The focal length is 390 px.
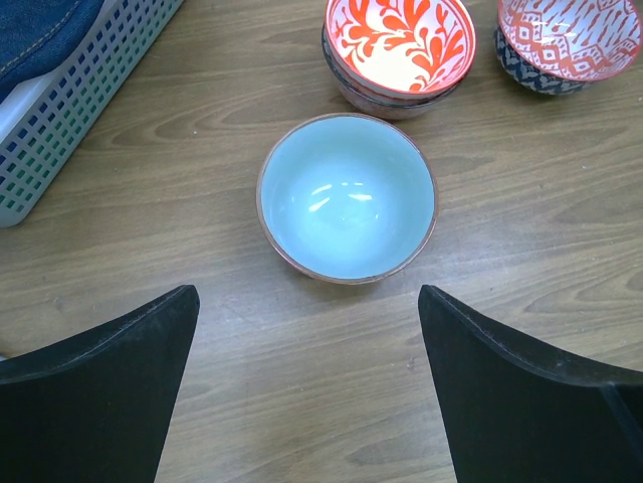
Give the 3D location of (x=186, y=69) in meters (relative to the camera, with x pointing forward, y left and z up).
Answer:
(0.348, 0.123, 0.157)

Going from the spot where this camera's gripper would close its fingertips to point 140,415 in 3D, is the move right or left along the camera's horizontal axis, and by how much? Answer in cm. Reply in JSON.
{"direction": "left", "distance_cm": 4.3}

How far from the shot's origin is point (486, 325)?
10.2 centimetres

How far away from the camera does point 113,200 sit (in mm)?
314

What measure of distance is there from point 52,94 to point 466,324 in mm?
285

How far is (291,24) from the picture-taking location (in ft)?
1.203

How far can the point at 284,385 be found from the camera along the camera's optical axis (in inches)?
11.17

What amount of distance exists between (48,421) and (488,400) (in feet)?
0.294

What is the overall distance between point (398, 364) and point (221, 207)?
0.602 feet

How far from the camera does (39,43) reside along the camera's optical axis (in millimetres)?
213

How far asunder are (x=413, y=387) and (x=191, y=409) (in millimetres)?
160

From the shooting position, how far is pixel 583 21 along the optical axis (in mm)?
347

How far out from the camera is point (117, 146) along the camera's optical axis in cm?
32.6

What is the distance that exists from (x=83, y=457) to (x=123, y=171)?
0.286 meters

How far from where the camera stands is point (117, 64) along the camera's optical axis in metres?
0.307

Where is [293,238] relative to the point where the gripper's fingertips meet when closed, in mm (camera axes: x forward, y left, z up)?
(125, 15, 24)

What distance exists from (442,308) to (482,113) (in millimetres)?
288

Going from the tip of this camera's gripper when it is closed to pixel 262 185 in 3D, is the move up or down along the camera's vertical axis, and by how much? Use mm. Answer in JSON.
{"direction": "up", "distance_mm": 58}

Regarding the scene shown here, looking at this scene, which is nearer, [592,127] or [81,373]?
[81,373]

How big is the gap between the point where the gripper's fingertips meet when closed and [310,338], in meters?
0.153

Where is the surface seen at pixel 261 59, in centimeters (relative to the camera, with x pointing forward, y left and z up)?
(35.5, 5.7, 16.9)

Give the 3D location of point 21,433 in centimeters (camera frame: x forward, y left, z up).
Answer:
(6.4, 5.0, -3.1)

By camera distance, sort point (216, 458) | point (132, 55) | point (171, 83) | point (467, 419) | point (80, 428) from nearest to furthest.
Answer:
1. point (80, 428)
2. point (467, 419)
3. point (216, 458)
4. point (132, 55)
5. point (171, 83)

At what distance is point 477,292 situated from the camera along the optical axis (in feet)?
1.013

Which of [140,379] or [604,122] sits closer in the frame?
[140,379]

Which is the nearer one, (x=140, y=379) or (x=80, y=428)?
(x=80, y=428)

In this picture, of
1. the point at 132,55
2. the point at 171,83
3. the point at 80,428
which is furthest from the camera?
the point at 171,83
